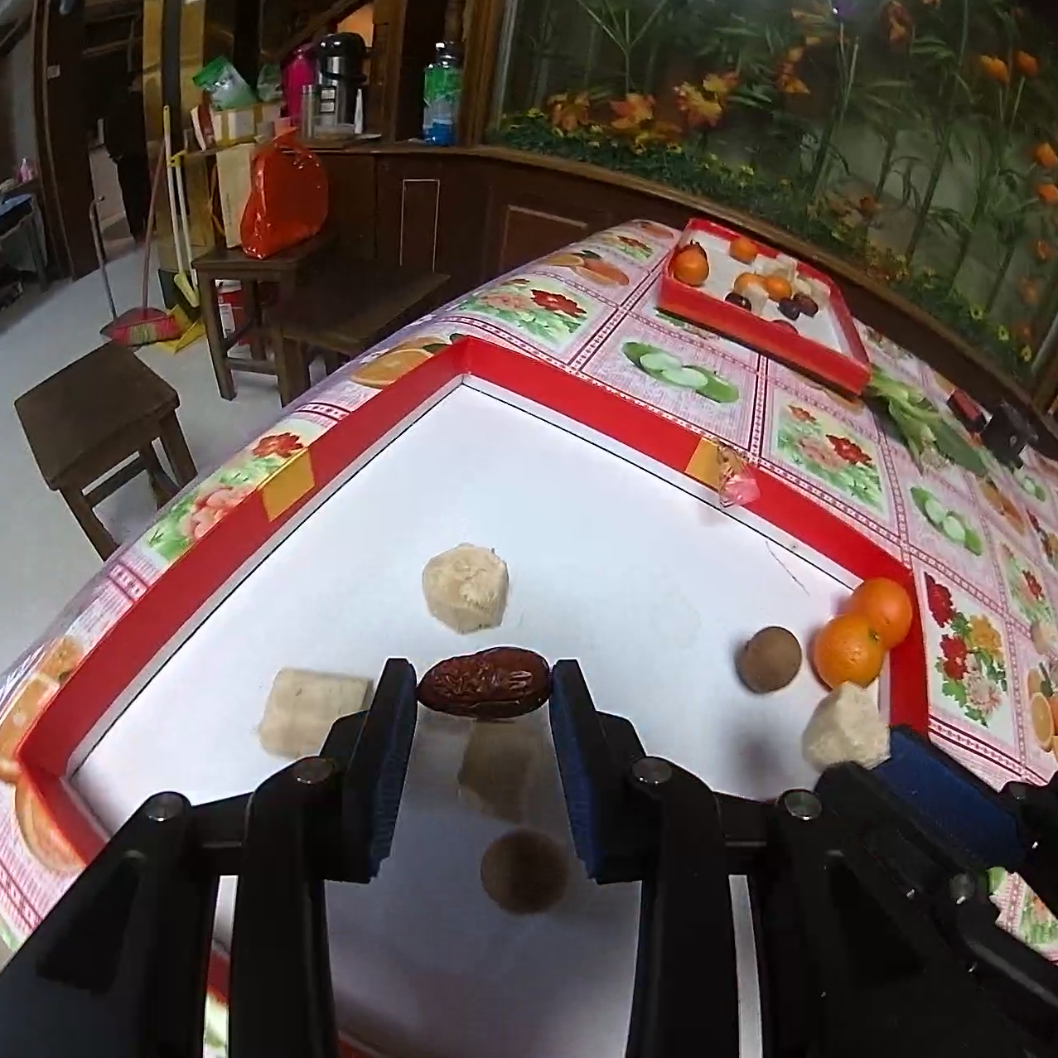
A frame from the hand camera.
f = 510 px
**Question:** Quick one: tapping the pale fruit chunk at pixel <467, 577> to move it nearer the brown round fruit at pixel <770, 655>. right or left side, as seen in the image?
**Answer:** Left

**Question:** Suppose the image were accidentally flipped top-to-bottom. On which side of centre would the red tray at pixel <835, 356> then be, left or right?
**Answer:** Right

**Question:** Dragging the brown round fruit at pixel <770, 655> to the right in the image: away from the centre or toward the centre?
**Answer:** Away from the centre

